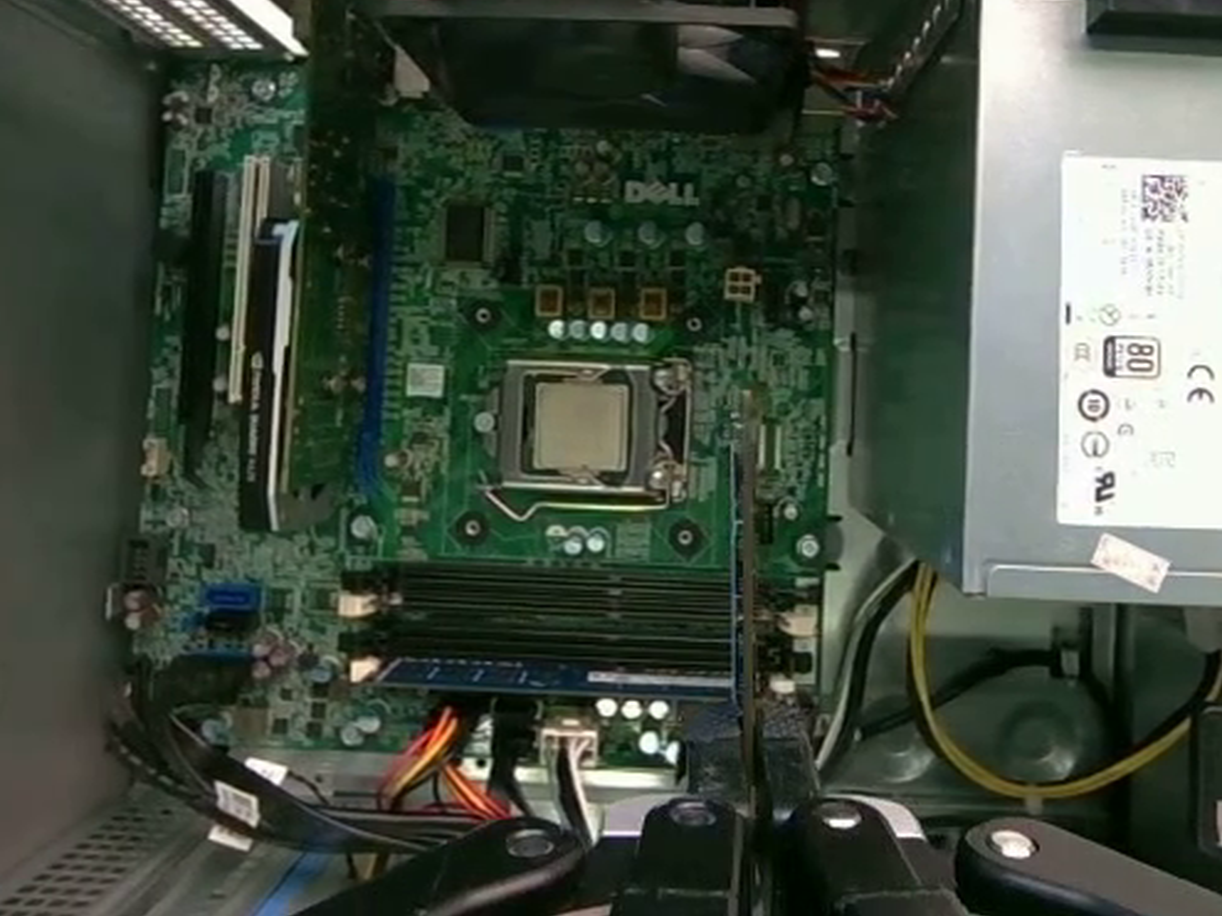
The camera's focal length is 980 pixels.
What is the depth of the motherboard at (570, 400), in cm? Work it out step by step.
Physical span ≈ 24.3 cm
Edges: (153, 356), (831, 428)
Apparent span = √((831 − 153)² + (428 − 356)²) = 682 px
Depth = focal length × physical span / apparent span = 980 × 24.3 / 682 = 34.9 cm
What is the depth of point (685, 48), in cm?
25.0
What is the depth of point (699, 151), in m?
0.353
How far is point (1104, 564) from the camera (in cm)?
20.3
